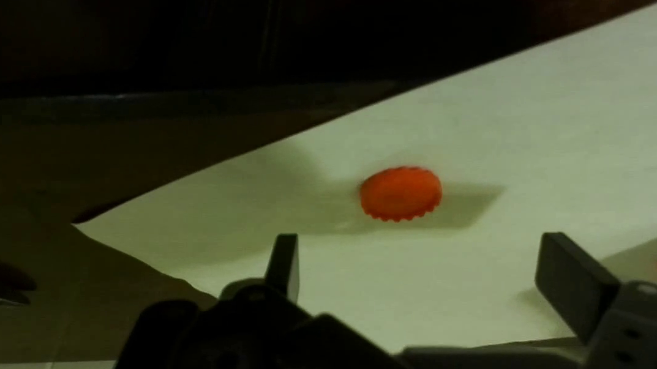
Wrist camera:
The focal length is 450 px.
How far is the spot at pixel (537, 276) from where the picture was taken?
160 millimeters
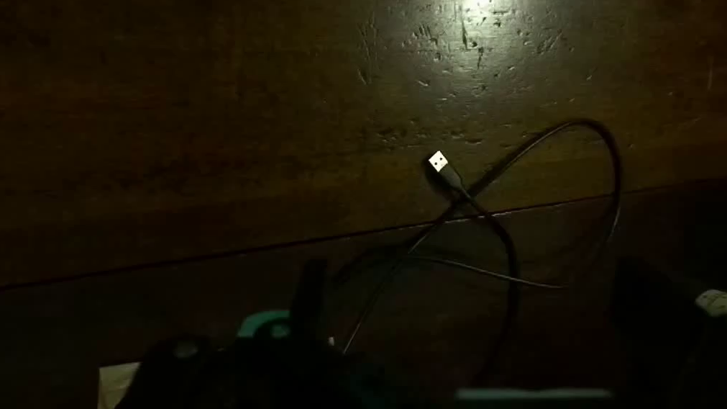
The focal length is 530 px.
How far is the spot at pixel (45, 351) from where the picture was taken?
371 millimeters
